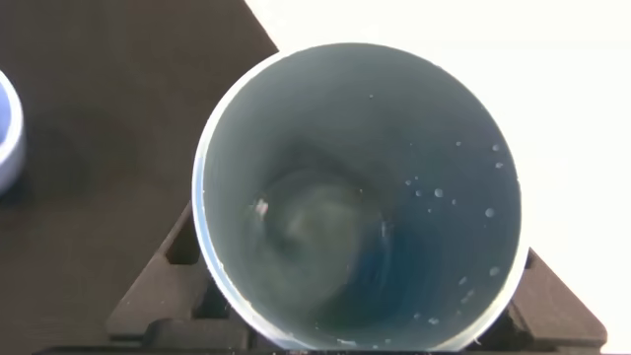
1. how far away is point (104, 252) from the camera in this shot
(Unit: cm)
~25.0 centimetres
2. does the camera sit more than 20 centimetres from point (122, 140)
Yes
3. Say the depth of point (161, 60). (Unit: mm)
~306 millimetres
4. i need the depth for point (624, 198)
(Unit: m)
~0.373 metres
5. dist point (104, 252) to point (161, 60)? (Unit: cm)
~18.2 centimetres
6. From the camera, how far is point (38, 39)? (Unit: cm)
~25.0 centimetres
